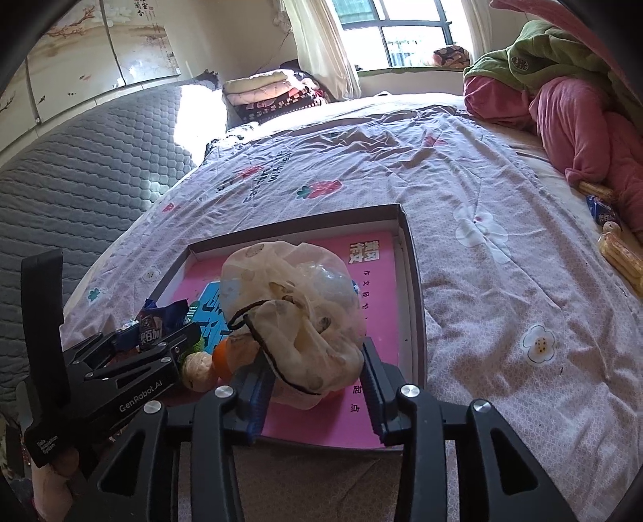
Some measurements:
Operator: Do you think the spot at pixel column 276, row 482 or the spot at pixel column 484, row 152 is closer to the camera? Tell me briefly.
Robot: The spot at pixel column 276, row 482 is closer to the camera.
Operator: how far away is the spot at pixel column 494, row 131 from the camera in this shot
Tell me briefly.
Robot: Depth: 44.3 cm.
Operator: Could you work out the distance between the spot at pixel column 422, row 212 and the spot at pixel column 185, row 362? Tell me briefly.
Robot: Looks like 29.6 cm.
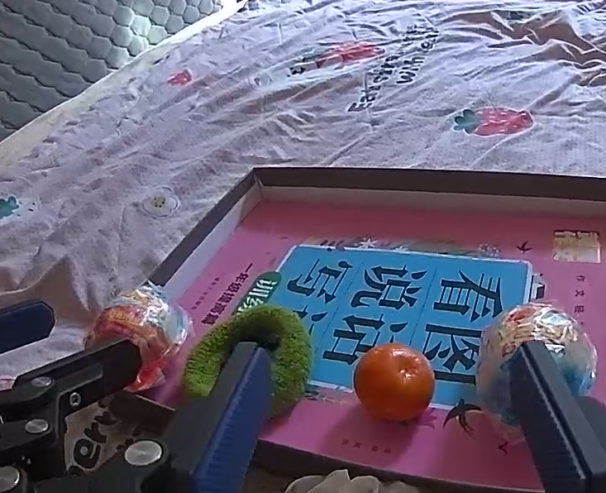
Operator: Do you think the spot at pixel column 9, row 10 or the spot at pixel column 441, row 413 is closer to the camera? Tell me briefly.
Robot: The spot at pixel column 441, row 413 is closer to the camera.
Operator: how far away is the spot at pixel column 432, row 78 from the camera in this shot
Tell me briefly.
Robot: Depth: 53.8 cm.
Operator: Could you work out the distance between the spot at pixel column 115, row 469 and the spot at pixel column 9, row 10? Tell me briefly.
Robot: Looks like 92.4 cm.
